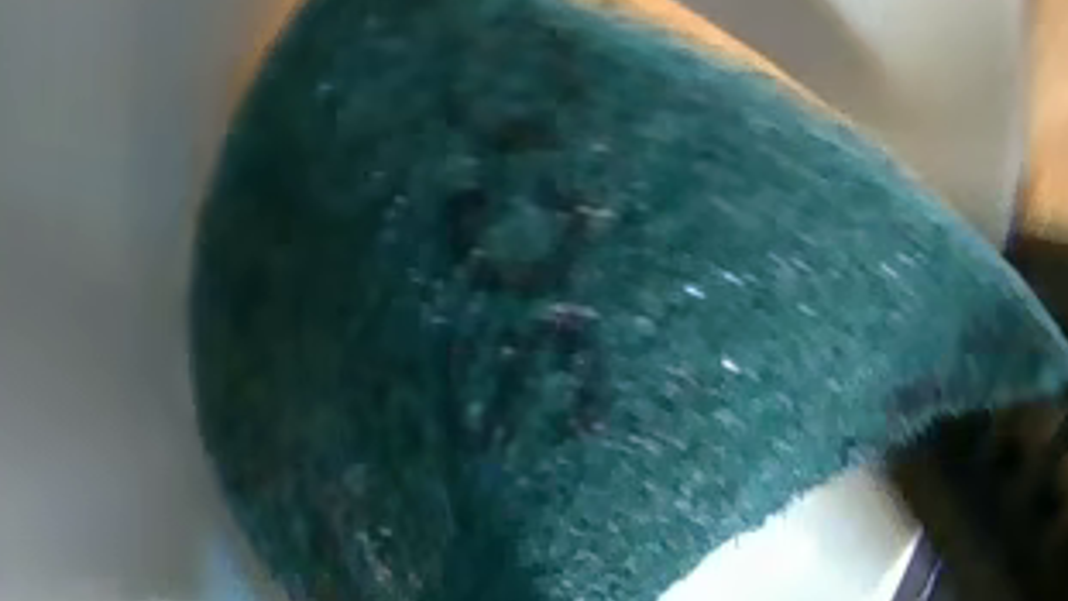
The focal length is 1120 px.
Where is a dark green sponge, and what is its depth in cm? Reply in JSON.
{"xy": [595, 300], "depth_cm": 9.6}
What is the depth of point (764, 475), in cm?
10.5
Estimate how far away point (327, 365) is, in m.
0.095
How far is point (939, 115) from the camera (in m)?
0.122
